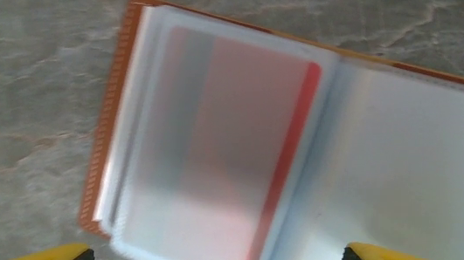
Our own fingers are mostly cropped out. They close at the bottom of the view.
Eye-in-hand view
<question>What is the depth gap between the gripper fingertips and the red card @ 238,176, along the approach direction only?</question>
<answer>1.3 inches.</answer>
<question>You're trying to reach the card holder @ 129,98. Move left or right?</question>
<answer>Left.</answer>
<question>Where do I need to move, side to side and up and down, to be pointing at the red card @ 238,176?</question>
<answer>Right: 0.3 inches and up: 0.2 inches.</answer>
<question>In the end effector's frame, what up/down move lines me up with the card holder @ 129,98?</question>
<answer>Up: 0.9 inches.</answer>
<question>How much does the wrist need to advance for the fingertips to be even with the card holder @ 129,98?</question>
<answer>2.5 inches.</answer>
